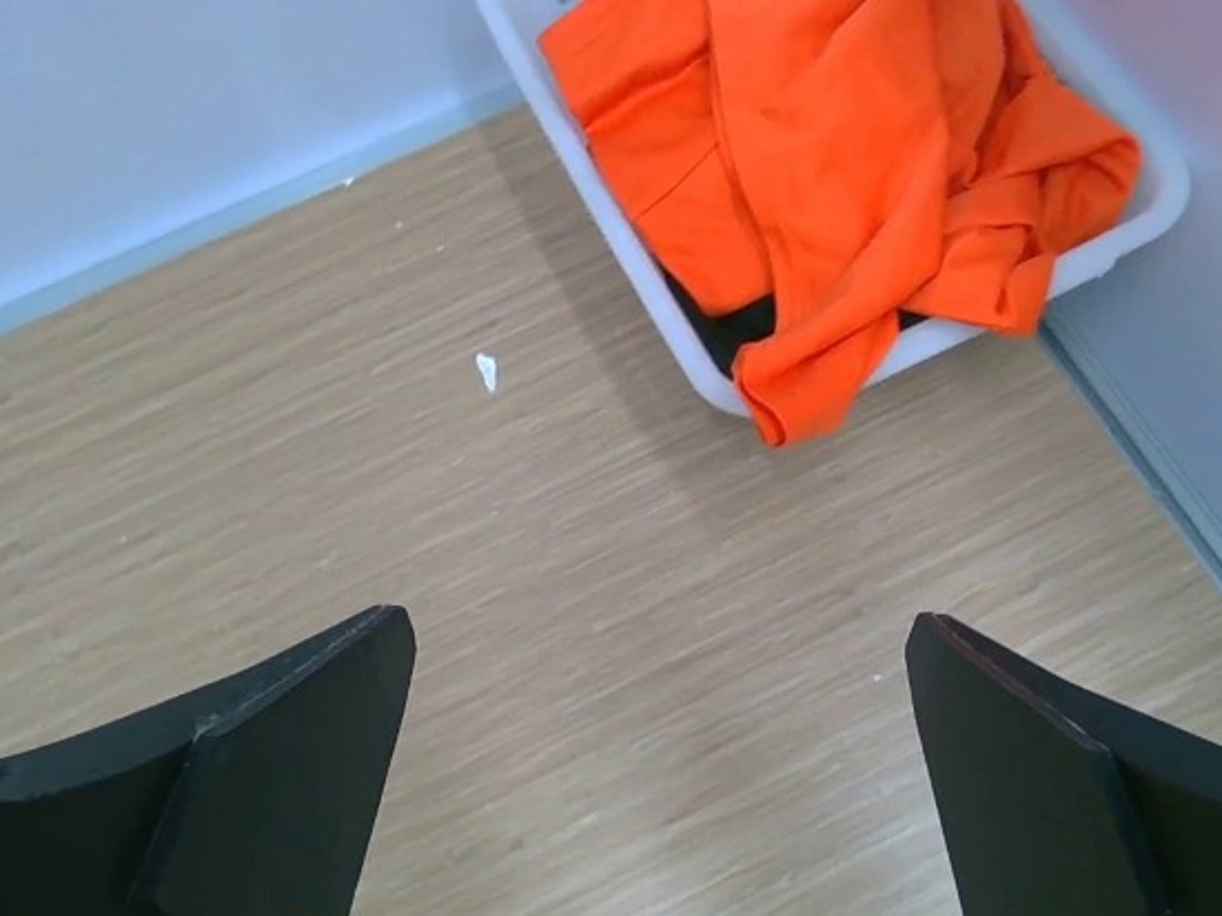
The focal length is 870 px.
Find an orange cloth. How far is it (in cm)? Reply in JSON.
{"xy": [859, 160], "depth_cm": 40.7}
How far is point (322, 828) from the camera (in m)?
0.114
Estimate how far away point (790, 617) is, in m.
0.463
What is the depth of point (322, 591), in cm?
49.4
